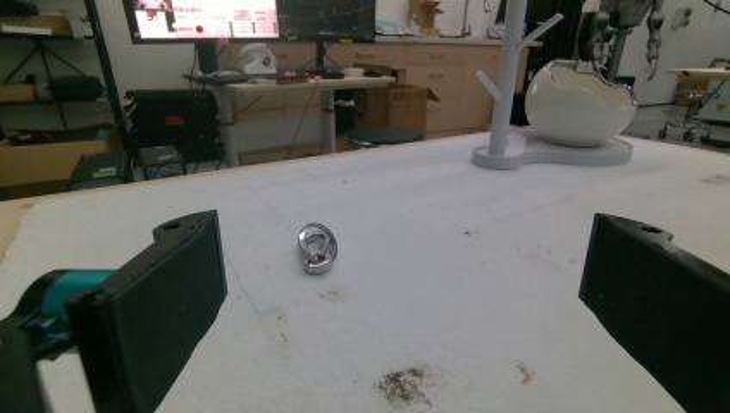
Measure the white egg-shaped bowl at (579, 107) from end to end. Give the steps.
Actual size ≈ 13.0 cm
Endpoints: (528, 86), (622, 130)
Apparent size = √((622 - 528)² + (130 - 86)²) = 104 px
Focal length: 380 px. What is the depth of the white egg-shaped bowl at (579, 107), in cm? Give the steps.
Depth = focal length × actual size / apparent size = 380 × 13.0 / 104 = 47.5 cm
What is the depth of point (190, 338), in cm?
7.5
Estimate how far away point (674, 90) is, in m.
4.136
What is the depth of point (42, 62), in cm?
235.2
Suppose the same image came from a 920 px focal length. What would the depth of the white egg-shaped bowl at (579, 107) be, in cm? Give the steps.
Depth = focal length × actual size / apparent size = 920 × 13.0 / 104 = 115.0 cm
